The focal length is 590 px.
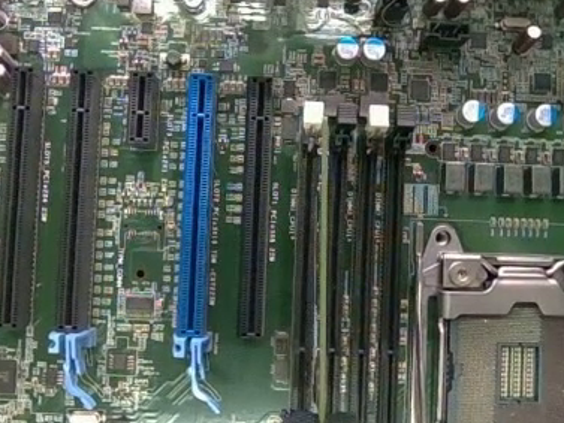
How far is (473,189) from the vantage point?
21.4 cm

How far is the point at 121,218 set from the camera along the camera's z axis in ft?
0.700

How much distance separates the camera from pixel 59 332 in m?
0.198

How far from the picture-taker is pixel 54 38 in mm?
216

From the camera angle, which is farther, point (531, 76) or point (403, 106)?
point (531, 76)

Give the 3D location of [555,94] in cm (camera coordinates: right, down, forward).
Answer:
(10.3, -4.4, 21.9)

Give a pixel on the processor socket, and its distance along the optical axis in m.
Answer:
[518, 362], 0.210 m

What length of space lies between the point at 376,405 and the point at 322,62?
127 mm

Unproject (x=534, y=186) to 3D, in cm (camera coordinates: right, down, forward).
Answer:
(9.2, -0.9, 21.1)

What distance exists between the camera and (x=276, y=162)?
0.216 m

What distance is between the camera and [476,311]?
0.207 metres

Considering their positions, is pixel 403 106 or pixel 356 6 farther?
pixel 356 6

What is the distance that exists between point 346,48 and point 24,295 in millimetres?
144

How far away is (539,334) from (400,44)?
11.8 cm

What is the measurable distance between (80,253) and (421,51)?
14.5 cm

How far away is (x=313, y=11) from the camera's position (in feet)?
0.719

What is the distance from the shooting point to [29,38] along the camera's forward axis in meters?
0.216
